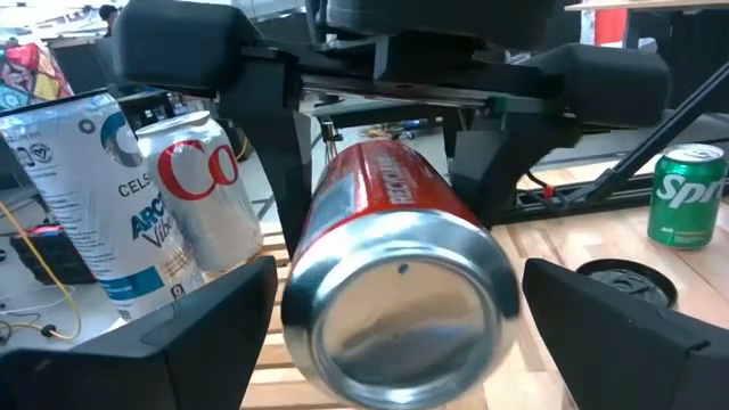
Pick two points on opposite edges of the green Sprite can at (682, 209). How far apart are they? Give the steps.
Real span ≈ 12.8 cm
Endpoints: (675, 246), (696, 143)
Span in pixels = sqrt((696 - 675)^2 + (246 - 143)^2) = 105 px
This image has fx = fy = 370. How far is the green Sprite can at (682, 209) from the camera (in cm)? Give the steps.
Depth = focal length * real span / span in pixels = 370 * 12.8 / 105 = 45.1 cm
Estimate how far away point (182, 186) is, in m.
0.265
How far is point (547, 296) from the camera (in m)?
0.094
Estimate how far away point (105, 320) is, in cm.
194.9
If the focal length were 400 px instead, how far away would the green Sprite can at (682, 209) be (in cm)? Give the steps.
Depth = focal length * real span / span in pixels = 400 * 12.8 / 105 = 48.8 cm
